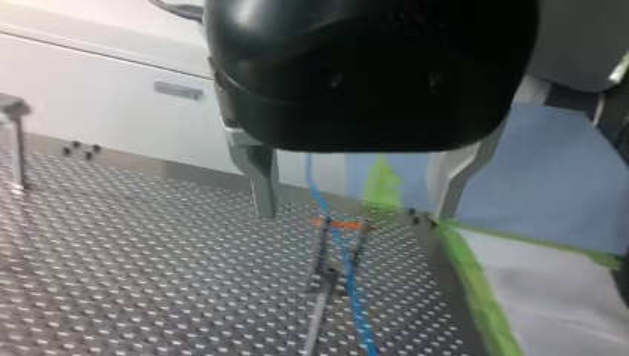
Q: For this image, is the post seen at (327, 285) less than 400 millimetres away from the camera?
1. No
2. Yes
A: 2
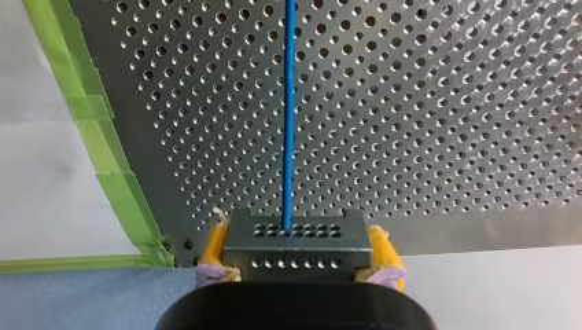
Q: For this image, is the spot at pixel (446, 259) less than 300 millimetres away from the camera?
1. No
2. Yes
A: 1
